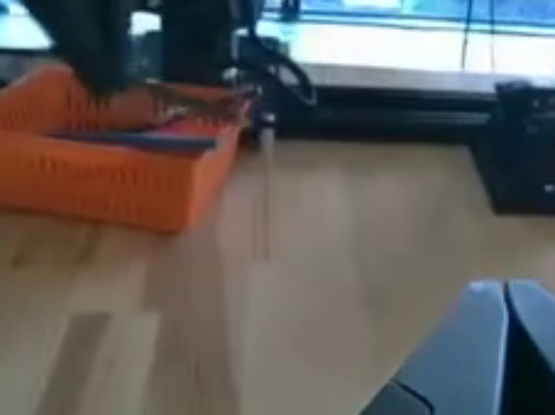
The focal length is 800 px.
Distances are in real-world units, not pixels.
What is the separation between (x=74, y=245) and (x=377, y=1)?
10.320ft

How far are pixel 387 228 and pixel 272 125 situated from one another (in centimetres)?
15.2

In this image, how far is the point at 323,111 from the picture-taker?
64.5 cm

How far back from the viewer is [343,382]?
1.284ft

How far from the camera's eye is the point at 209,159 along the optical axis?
0.50m

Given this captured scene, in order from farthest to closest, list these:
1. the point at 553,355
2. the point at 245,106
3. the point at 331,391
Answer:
1. the point at 245,106
2. the point at 331,391
3. the point at 553,355

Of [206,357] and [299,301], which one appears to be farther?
[299,301]

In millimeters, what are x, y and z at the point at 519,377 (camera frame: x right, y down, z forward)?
(27, 19, 85)

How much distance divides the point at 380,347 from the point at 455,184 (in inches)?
7.81

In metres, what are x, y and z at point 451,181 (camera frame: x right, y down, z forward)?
(0.129, -0.019, 0.577)

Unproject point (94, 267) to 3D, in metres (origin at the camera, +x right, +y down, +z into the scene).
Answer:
(-0.099, 0.033, 0.477)

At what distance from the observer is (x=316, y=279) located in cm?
46.9

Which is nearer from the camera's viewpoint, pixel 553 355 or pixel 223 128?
pixel 553 355

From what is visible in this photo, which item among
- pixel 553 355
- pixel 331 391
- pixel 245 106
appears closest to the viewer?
pixel 553 355

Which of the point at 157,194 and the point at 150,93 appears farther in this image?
the point at 150,93

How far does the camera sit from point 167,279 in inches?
18.43

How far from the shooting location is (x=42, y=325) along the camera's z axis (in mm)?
431

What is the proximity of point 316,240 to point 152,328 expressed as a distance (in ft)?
0.41

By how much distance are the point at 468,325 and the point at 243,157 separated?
0.52 meters

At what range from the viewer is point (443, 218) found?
0.53 metres

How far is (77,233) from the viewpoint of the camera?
1.668ft

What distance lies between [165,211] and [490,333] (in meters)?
0.43

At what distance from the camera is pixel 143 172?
487 mm
